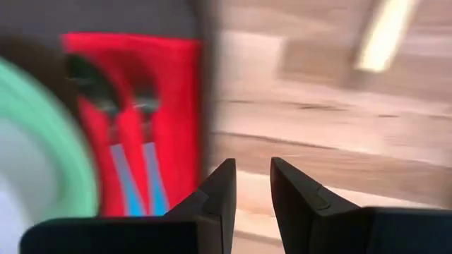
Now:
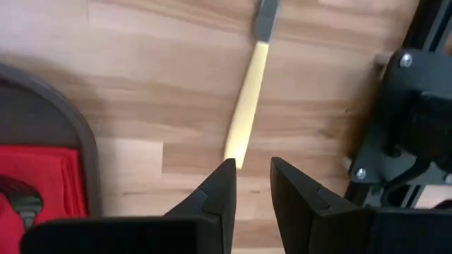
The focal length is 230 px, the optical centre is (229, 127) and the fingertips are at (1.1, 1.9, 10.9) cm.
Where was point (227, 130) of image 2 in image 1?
[363, 25]
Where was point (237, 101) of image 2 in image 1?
out of view
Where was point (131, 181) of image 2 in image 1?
[242, 87]
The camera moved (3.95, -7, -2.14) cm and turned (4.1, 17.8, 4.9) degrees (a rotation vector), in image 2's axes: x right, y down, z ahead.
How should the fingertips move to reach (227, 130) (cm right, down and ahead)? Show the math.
Match in image 1: (363, 25)
Lens distortion: small
With the camera's turn undone = (363, 25) rotated by (-4.1, -17.8, -4.9) degrees = (271, 47)
Shift in y = 47 - 130 = -83 px
Pixels from centre = 47 - 127 = -80 px
Depth = (focal length · move down - pixels from centre · move ahead) / shift = (230 · (-7) - (-80) · (-2.14)) / (-83) = (-1610 - 171.2) / (-83) = -1781.2 / (-83) = 21.5 cm
Right of the camera = (x - centre x) · depth / focal length = (227 - 229) · 21.5 / 230 = -0.2 cm
Down from the camera = (y - centre y) · depth / focal length = (130 - 127) · 21.5 / 230 = 0.3 cm
From the fingertips = (right, down, depth) - fingertips = (-0.2, 0.3, 21.5) - (1.1, 1.9, 10.9) = (-1.3, -1.6, 10.6) cm
Would closing now pinch that exact spot? no
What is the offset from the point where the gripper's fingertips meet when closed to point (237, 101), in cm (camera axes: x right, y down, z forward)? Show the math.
Match in image 1: out of view, so can't triangulate
Depth by eye ≈ 20.0 cm
Right of the camera = (x - centre x) · depth / focal length = (237 - 229) · 20.0 / 230 = 0.7 cm
Down from the camera = (y - centre y) · depth / focal length = (101 - 127) · 20.0 / 230 = -2.3 cm
From the fingertips = (right, down, depth) - fingertips = (0.7, -2.3, 20.0) - (1.1, 1.9, 10.9) = (-0.4, -4.2, 9.1) cm
Would closing now pinch that exact spot? no
